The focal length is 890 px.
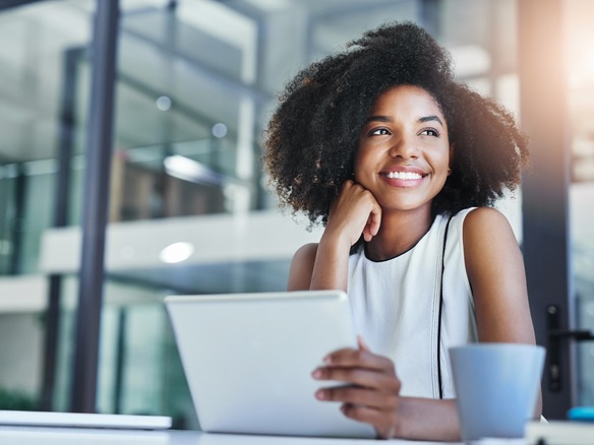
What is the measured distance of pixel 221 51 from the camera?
394 centimetres

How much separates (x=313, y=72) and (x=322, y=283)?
556 mm

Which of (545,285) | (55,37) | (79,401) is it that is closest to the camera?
(545,285)

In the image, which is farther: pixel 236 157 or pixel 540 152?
pixel 236 157

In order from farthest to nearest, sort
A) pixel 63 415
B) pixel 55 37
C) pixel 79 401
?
pixel 55 37 → pixel 79 401 → pixel 63 415

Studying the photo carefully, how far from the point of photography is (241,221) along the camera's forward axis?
3.83 m

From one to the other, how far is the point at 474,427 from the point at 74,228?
330cm

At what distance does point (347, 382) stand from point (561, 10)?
203cm

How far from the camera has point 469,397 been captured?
0.92 m

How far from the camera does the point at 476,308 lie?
59.7 inches

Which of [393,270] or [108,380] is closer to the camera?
[393,270]

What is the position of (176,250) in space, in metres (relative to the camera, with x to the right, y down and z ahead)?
(-0.54, 0.13, 3.97)

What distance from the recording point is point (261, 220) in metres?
3.77

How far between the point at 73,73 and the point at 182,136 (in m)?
0.62

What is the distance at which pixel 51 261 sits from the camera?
13.2ft

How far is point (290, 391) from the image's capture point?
3.44ft

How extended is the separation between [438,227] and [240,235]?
7.32 ft

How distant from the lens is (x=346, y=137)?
1743 mm

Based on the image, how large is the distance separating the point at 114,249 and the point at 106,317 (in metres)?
0.35

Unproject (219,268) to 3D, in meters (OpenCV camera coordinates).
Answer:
(-0.34, 0.20, 3.91)

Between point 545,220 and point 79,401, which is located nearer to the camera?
point 545,220

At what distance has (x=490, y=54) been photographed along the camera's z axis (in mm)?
3021

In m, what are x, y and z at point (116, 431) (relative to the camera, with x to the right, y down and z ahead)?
(-0.25, 0.29, 1.24)
